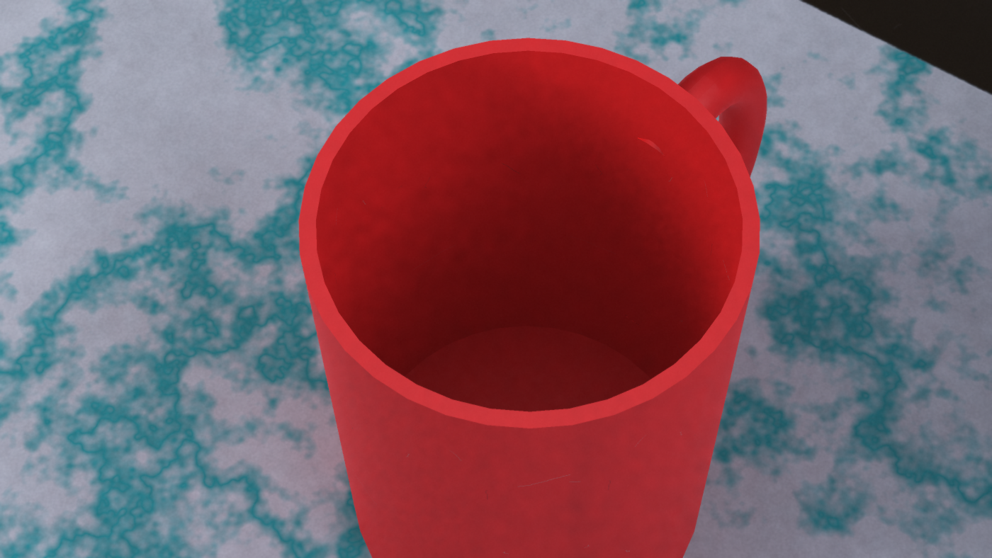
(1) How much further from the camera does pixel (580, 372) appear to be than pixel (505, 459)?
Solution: About 4.4 in
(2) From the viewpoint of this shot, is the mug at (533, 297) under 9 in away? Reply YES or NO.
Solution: NO
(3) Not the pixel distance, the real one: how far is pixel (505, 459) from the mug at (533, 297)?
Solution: About 4.3 in
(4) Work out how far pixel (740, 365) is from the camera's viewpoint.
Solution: About 15.8 in
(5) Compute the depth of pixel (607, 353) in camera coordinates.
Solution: About 15.7 in
